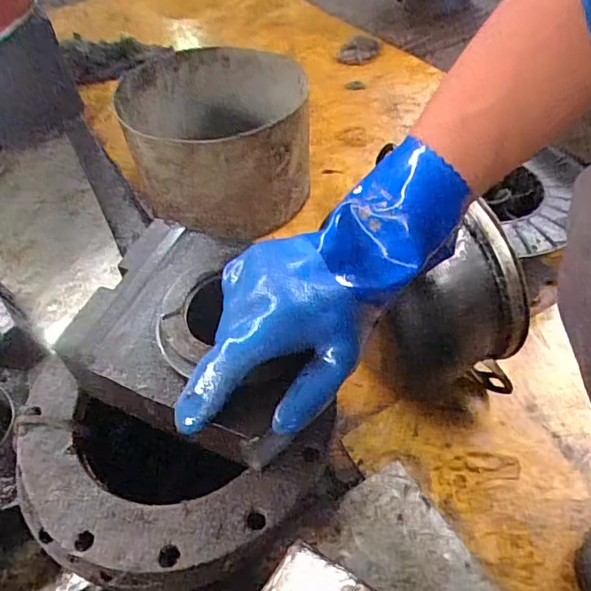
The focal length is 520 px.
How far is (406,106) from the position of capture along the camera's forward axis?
1.068 meters

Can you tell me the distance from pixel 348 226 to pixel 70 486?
0.278 meters

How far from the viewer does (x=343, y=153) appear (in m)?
0.958

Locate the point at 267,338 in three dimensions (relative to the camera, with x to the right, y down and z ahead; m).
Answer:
(-0.018, 0.027, 0.326)

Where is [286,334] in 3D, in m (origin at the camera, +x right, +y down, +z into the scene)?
(-0.006, 0.025, 0.328)

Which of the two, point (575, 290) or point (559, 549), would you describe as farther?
point (559, 549)

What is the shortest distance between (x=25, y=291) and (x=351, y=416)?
0.505m

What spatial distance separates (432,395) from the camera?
601 mm

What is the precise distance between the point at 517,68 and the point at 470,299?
216 millimetres

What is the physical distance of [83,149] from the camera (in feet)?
3.222

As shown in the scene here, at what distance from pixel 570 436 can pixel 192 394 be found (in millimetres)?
441

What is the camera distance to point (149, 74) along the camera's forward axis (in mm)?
816

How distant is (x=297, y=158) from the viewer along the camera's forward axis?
2.500 ft

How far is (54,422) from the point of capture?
419 mm

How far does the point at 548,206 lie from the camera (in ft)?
2.160

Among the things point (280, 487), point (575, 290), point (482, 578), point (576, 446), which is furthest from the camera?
point (576, 446)

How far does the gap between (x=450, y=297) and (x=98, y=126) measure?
88.8 centimetres

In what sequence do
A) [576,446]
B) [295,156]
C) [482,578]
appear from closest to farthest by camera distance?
[482,578]
[576,446]
[295,156]

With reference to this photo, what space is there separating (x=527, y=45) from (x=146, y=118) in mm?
687

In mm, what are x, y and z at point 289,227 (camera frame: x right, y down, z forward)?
(-10, -109, 825)

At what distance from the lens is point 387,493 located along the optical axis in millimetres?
535

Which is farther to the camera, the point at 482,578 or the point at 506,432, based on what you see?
the point at 506,432
